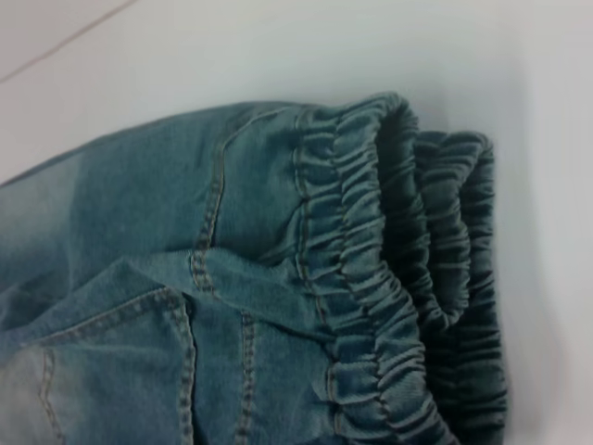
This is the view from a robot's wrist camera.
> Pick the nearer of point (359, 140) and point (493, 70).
Point (359, 140).
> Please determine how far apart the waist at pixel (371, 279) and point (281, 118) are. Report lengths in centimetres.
About 8.7 cm.
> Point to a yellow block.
Not visible.
